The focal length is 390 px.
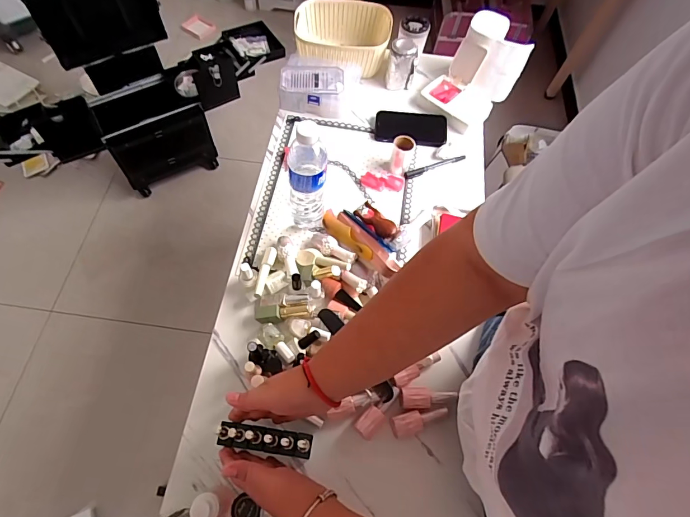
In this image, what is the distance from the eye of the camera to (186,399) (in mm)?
1254

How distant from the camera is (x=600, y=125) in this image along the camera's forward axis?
269 mm

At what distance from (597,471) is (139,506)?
4.362ft

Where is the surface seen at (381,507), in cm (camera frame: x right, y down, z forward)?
(4.9, 34.6, 54.7)

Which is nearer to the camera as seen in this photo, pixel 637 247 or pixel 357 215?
pixel 637 247

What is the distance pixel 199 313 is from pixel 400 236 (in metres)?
0.981

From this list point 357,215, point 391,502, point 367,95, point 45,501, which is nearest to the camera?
point 391,502

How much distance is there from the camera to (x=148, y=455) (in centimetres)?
117.1

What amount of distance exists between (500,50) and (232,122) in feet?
3.463

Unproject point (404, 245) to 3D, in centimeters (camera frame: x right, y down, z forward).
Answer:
(10.6, -2.3, 72.6)

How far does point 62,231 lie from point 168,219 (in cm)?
39.4

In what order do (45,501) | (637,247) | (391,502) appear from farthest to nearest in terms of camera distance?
(45,501)
(391,502)
(637,247)

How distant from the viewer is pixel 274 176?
2.569 ft

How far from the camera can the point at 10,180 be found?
1.546 metres

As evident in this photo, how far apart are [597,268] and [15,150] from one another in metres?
1.550

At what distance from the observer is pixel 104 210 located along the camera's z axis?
155.0 centimetres

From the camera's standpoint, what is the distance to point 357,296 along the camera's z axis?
2.150 feet

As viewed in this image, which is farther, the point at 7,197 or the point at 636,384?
the point at 7,197

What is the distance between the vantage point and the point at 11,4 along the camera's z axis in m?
1.680

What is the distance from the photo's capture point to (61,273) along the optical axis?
4.585 feet

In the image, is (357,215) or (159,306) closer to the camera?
(357,215)

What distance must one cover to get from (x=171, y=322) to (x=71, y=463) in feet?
1.623

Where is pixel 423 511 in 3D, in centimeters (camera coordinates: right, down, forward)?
(10.7, 34.9, 54.6)
